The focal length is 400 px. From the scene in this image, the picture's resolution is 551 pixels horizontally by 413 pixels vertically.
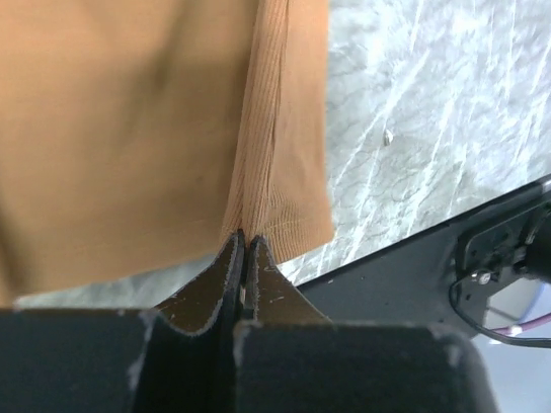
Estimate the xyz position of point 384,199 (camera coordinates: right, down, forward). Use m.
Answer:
(0.067, -0.004, 0.244)

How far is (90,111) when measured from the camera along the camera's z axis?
0.473 feet

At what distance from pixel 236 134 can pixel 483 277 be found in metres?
0.242

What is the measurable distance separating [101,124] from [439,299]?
0.271m

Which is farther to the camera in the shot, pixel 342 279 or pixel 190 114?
pixel 342 279

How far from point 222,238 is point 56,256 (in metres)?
0.066

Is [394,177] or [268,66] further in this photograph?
[394,177]

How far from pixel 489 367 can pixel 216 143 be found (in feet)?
1.237

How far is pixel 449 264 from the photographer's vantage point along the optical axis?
0.991 ft

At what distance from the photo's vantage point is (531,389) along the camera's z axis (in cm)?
48.4

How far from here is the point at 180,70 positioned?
0.514 feet

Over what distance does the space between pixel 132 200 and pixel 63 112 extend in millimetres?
42

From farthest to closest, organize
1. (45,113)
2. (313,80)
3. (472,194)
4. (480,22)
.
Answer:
(472,194) → (480,22) → (313,80) → (45,113)

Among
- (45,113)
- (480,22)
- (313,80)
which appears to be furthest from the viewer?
(480,22)

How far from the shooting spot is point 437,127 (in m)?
0.250

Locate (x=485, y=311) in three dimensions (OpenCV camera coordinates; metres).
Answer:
(0.183, 0.091, 0.349)

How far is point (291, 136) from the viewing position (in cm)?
18.2

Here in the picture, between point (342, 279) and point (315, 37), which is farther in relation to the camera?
point (342, 279)

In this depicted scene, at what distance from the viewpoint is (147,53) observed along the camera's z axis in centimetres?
14.8

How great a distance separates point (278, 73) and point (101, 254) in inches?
3.97

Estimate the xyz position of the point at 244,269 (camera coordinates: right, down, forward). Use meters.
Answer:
(-0.009, 0.018, 0.112)

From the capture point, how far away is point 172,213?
0.173 meters

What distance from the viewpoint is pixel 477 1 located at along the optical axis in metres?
0.234
